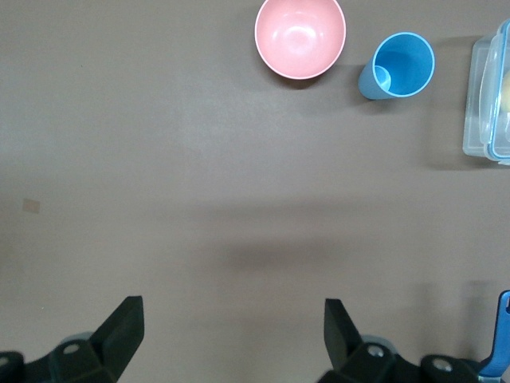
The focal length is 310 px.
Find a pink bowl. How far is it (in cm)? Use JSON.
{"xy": [300, 33], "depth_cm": 49.3}
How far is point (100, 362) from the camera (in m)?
0.109
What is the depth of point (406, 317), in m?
0.569
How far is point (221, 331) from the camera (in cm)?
57.5
